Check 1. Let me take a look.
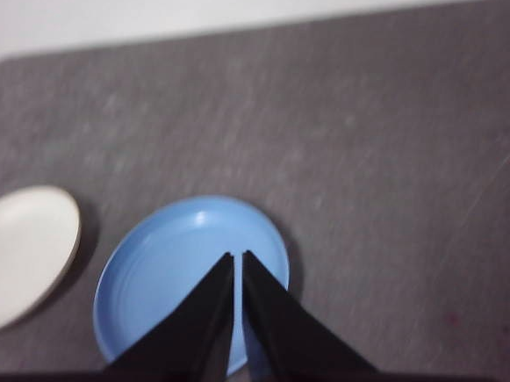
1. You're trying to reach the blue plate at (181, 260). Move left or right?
It's left for the blue plate at (181, 260).
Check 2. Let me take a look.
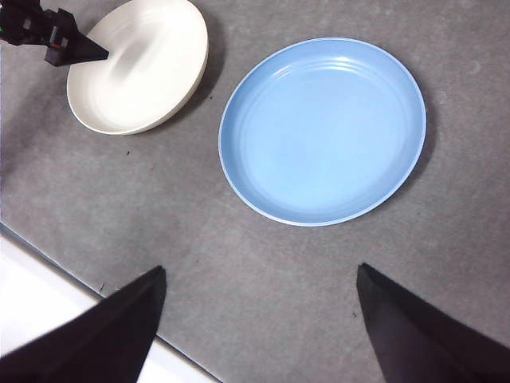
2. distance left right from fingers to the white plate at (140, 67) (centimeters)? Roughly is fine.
16 centimetres left, more or less.
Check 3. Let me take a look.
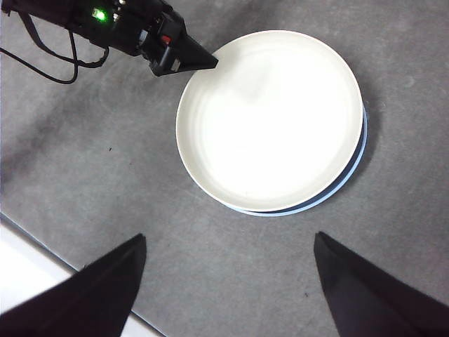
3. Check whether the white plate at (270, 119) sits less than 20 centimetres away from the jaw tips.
No.
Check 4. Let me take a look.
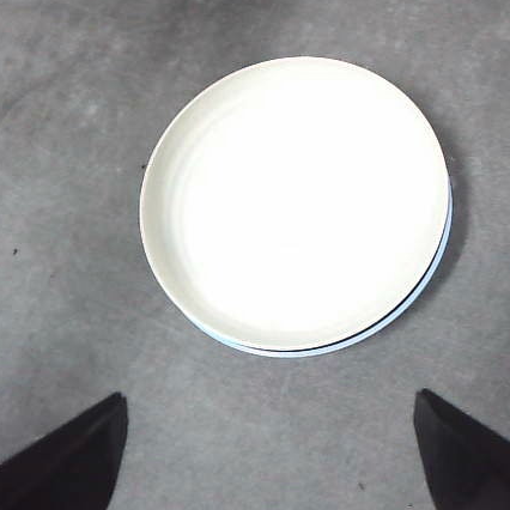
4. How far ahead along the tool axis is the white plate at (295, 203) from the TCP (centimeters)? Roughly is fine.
I'd say 27 centimetres.
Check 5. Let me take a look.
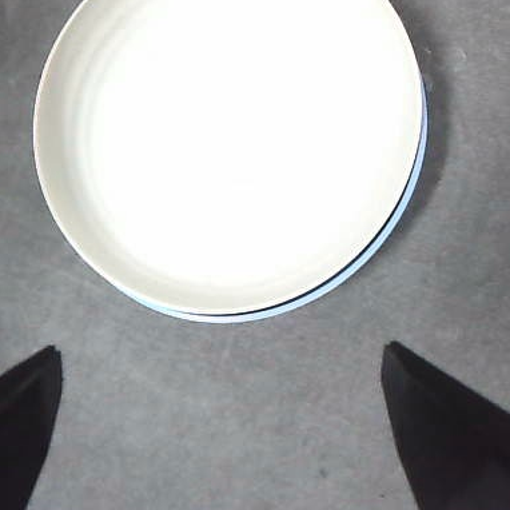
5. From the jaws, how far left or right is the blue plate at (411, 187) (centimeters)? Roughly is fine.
It comes to 9 centimetres right.
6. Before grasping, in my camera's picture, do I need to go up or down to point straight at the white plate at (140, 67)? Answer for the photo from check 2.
Up in the wrist-cam view.
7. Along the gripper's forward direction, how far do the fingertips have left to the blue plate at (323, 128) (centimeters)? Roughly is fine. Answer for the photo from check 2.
It's 27 centimetres.
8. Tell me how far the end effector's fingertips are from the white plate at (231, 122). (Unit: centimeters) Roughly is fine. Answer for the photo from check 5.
The gap is 23 centimetres.
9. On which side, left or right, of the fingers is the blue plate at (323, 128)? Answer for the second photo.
I'm going with right.
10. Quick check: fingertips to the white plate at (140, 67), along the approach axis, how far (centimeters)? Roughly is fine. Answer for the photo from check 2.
40 centimetres along the approach axis.
